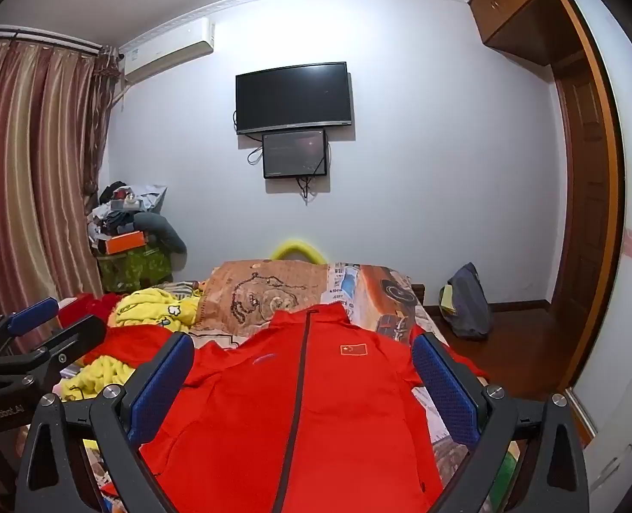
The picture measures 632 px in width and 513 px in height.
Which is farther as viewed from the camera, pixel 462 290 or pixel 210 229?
pixel 210 229

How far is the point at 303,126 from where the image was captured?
143.7cm

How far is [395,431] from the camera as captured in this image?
31.8 centimetres

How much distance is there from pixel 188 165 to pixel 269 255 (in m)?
0.876

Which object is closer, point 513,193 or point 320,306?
point 320,306

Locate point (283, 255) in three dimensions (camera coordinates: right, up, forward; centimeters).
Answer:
(-21.3, 0.5, 171.0)

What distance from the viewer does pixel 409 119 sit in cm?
140.8

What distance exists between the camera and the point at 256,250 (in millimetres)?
1755

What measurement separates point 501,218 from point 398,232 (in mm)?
781

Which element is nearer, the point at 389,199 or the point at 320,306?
the point at 320,306

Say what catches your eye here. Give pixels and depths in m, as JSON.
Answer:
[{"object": "dark bag", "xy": [468, 305], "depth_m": 1.411}]

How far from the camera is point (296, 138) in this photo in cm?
145.1

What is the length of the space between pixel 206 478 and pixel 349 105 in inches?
66.10

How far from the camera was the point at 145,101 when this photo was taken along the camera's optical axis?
1.511 meters

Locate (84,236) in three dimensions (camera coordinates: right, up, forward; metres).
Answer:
(-1.632, 0.154, 1.332)

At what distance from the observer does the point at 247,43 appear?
4.406 feet

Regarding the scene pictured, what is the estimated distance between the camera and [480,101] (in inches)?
50.92

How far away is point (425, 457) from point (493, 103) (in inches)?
78.42
